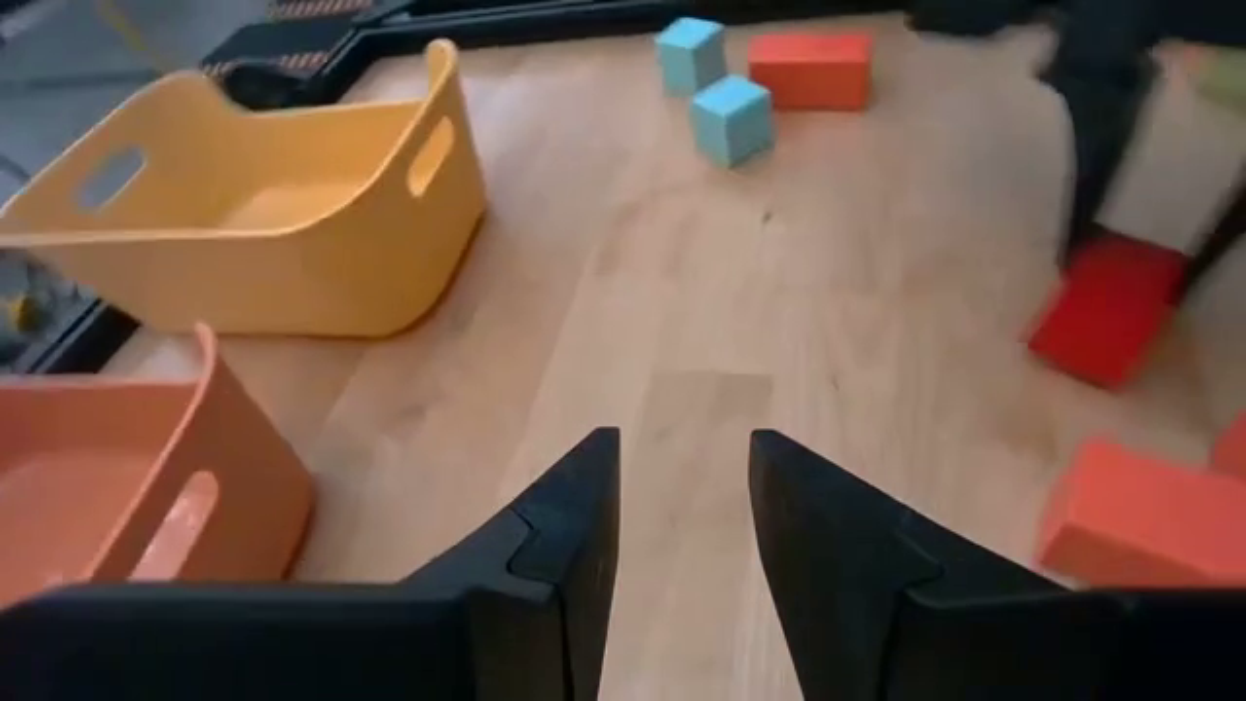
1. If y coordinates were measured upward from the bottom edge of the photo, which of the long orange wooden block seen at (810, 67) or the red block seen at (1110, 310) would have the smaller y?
The red block
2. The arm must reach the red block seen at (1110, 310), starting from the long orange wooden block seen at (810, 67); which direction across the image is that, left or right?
Right
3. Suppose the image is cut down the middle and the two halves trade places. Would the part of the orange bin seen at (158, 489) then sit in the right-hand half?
Yes
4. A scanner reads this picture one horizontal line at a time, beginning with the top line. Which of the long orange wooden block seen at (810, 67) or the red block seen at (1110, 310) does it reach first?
The long orange wooden block
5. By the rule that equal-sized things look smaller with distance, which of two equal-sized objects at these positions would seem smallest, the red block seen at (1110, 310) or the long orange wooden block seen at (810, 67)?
The long orange wooden block
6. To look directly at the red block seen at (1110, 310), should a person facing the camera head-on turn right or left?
Left
